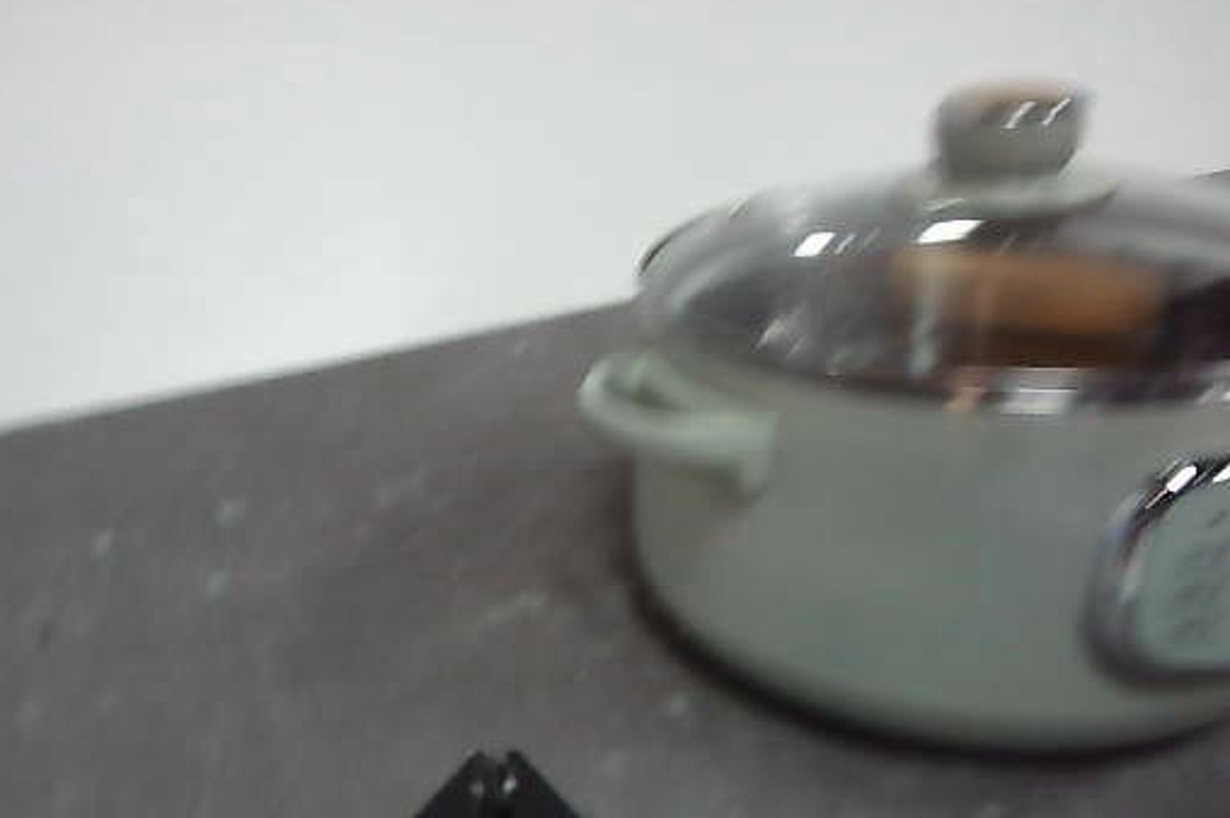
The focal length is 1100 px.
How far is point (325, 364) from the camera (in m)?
0.755
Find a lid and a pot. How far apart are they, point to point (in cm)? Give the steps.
Lid: pixel (962, 240), depth: about 36.6 cm
Pot: pixel (914, 569), depth: about 32.0 cm
Offset across the image: about 11.4 cm
Depth offset = 36.6 - 32.0 = 4.6 cm
Distance = sqrt(offset across the image^2 + depth offset^2) = sqrt(11.4^2 + 4.6^2) = 12.3 cm
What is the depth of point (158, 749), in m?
0.409
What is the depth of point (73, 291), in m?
0.689
